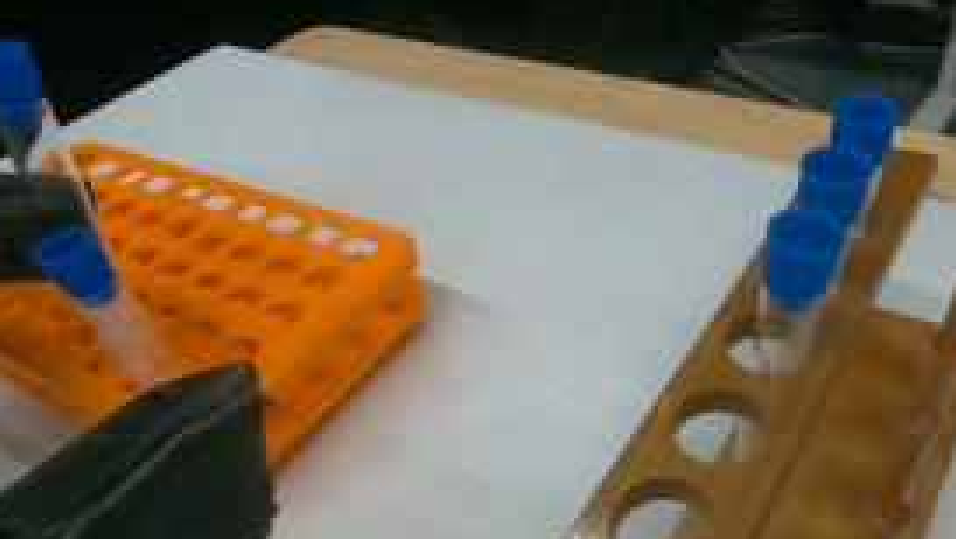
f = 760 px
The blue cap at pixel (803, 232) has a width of 0.015 meters.
